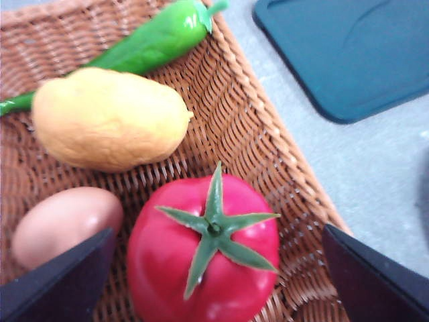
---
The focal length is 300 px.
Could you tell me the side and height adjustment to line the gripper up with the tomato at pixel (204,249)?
left 7mm, down 12mm
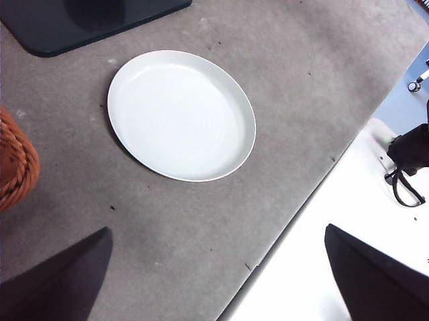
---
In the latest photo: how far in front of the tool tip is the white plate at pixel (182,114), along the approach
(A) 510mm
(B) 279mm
(B) 279mm
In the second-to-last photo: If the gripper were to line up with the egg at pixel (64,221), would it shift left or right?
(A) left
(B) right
(A) left
